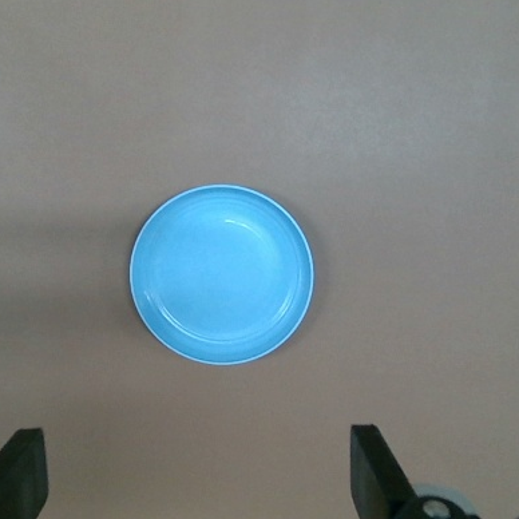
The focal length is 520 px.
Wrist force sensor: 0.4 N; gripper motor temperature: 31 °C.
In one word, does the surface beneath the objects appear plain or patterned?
Plain
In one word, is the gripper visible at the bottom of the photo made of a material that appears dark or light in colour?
Dark
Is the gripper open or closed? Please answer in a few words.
The gripper is open.
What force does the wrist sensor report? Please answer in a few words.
0.4 N
